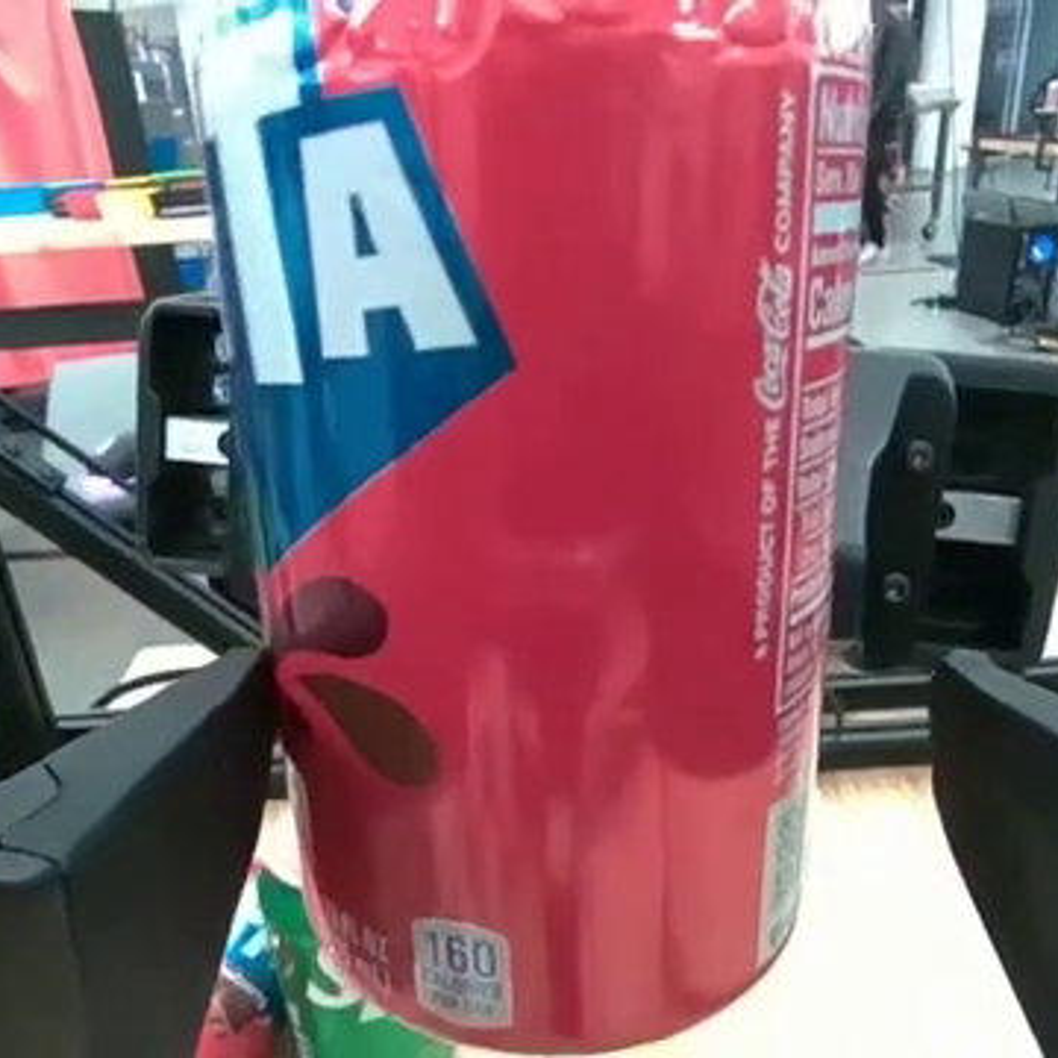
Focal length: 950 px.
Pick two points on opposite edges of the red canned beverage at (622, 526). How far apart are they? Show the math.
Real span ~ 5.7 cm
Opposite edges: (260, 526), (830, 526)
Span in the image = 830 - 260 = 570 px
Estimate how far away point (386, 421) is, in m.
0.08
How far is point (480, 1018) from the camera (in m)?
0.10
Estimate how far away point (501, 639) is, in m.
0.09
